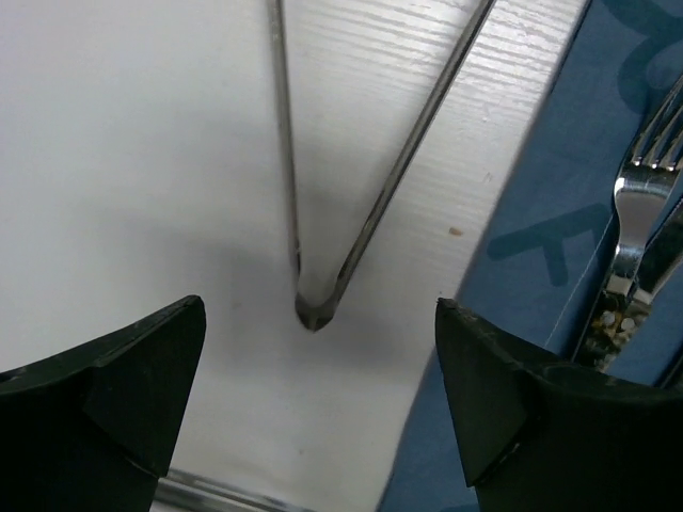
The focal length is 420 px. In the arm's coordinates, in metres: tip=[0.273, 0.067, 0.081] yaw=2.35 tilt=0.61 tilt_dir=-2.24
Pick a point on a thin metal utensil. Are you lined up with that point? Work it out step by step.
Thin metal utensil: at (314, 315)
Going straight down, the gripper lands at: (334, 257)
Gap right in the picture ≈ -0.010 m
Gap up in the picture ≈ -0.033 m
Picture right, in the arm's axes = (cos(yaw), sin(yaw)) = (cos(2.35), sin(2.35)) = (-0.703, 0.711)
Picture up, in the arm's axes = (-sin(yaw), cos(yaw)) = (-0.711, -0.703)
Move = gap right · picture right + gap up · picture up = -0.010 · (-0.703, 0.711) + (-0.033) · (-0.711, -0.703) = (0.030, 0.016) m
Target = tip + move = (0.273, 0.067) + (0.030, 0.016) = (0.303, 0.083) m
Distance to move = √(0.030² + 0.016²) = 0.034 m
Lined up (within 0.02 m)? 0.034 ≥ 0.02, so no
